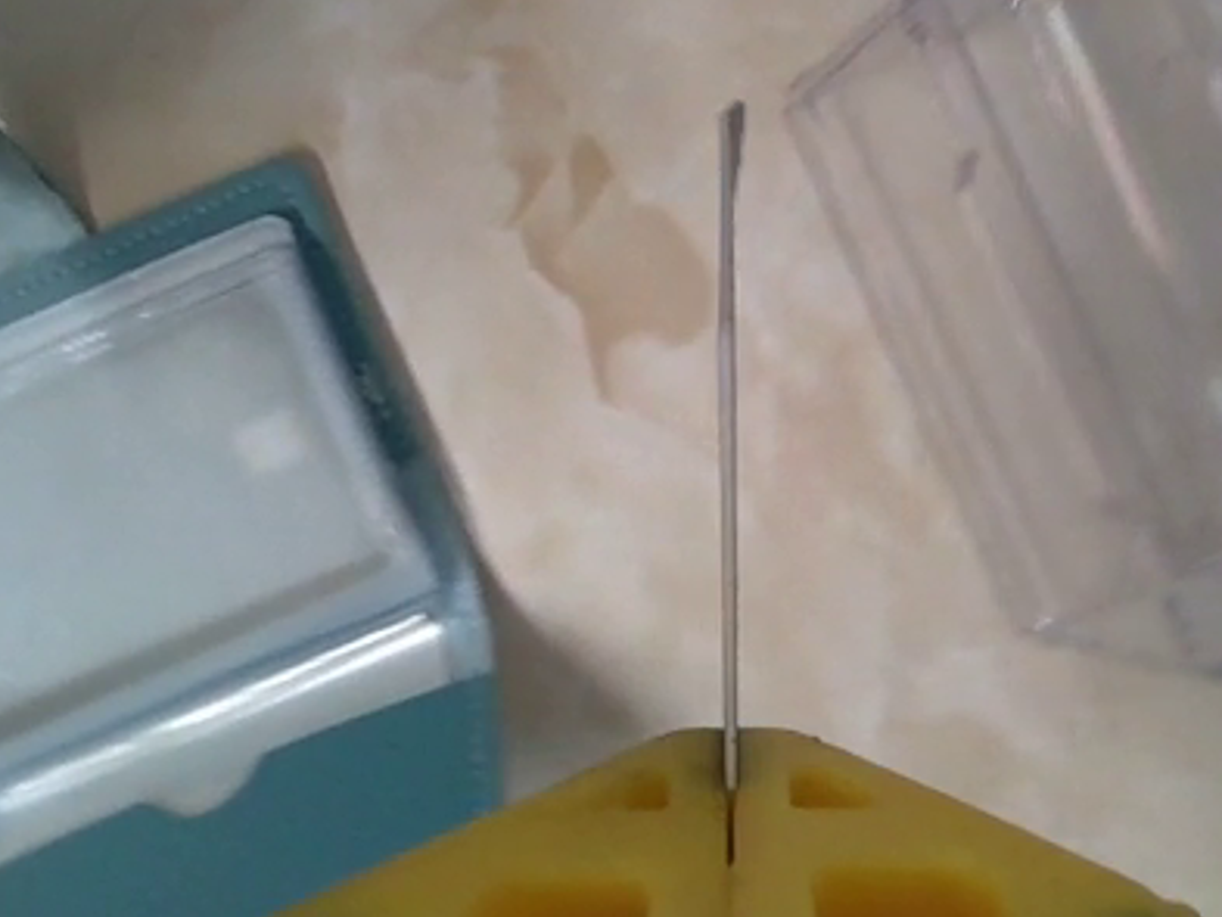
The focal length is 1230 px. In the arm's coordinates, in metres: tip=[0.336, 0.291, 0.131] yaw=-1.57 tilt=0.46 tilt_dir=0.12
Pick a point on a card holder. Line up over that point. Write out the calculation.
Card holder: pixel (138, 508)
Going straight down, the gripper lands at: (771, 543)
Gap right in the image ≈ -0.108 m
Gap up in the image ≈ 0.007 m
Image right, in the arm's axes = (cos(yaw), sin(yaw)) = (cos(-1.57), sin(-1.57)) = (0.001, -1.000)
Image up, in the arm's axes = (-sin(yaw), cos(yaw)) = (1.000, 0.001)
Move = gap right × image right + gap up × image up = -0.108 × (0.001, -1.000) + 0.007 × (1.000, 0.001) = (0.007, 0.108) m
Target = tip + move = (0.336, 0.291) + (0.007, 0.108) = (0.343, 0.399) m
Distance to move = √(0.007² + 0.108²) = 0.108 m
Lined up before the move (within 0.02 m)? 0.108 ≥ 0.02, so no
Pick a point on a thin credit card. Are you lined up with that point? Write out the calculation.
Thin credit card: pixel (729, 446)
Going straight down, the gripper lands at: (771, 543)
Gap right in the image ≈ -0.007 m
Gap up in the image ≈ 0.017 m
Image right, in the arm's axes = (cos(yaw), sin(yaw)) = (cos(-1.57), sin(-1.57)) = (0.001, -1.000)
Image up, in the arm's axes = (-sin(yaw), cos(yaw)) = (1.000, 0.001)
Move = gap right × image right + gap up × image up = -0.007 × (0.001, -1.000) + 0.017 × (1.000, 0.001) = (0.017, 0.007) m
Target = tip + move = (0.336, 0.291) + (0.017, 0.007) = (0.353, 0.298) m
Distance to move = √(0.017² + 0.007²) = 0.018 m
Lined up (within 0.02 m)? 0.018 < 0.02, so yes
